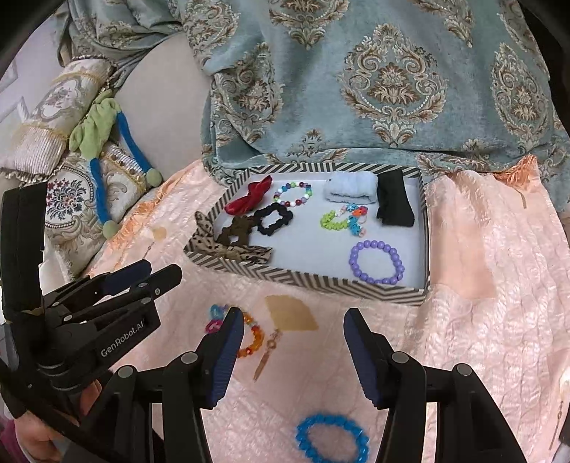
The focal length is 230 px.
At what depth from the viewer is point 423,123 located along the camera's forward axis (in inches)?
13.25

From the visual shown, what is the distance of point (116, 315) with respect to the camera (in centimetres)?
9.4

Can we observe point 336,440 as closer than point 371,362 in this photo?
No

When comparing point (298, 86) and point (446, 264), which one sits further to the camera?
point (298, 86)

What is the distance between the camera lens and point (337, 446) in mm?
122

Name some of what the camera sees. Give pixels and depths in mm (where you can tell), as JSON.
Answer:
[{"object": "purple bracelet", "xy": [377, 262]}, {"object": "small gold earring", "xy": [266, 354], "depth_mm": 211}, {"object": "blue bracelet", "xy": [333, 441]}, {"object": "rainbow bracelet", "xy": [248, 337]}, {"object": "striped-rim tray", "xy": [325, 284], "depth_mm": 232}]

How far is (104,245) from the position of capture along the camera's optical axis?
1.786 feet

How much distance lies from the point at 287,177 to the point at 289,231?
0.14 m

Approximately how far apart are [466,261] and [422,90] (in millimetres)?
317

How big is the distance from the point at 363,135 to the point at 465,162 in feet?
0.67

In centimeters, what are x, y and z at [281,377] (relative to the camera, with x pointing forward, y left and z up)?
(18.8, 0.4, -14.1)

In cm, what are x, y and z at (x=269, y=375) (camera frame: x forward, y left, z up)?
(19.3, 1.6, -14.2)

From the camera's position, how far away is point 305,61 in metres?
0.37

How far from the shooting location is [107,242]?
536 mm

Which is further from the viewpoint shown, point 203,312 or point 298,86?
point 298,86

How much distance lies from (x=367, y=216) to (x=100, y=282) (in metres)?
0.33

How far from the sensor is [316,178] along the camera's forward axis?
40.9 cm

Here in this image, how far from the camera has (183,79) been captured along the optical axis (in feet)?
1.65
